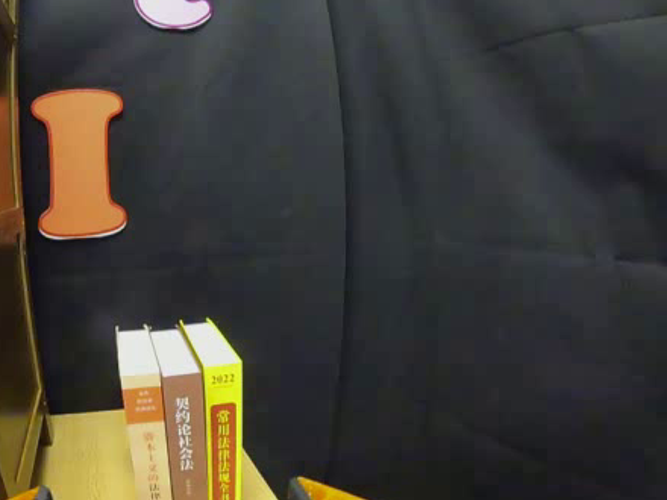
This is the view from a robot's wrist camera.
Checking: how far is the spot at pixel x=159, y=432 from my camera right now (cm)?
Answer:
Roughly 45 cm.
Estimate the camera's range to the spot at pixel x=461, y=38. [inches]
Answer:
33 in from the camera.
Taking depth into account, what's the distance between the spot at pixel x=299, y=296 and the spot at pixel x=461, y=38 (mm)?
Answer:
Around 692 mm.
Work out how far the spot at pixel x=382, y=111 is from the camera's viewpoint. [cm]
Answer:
It's about 102 cm away.
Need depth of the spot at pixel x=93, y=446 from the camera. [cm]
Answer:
Roughly 71 cm.
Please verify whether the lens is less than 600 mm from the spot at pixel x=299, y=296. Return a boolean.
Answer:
False
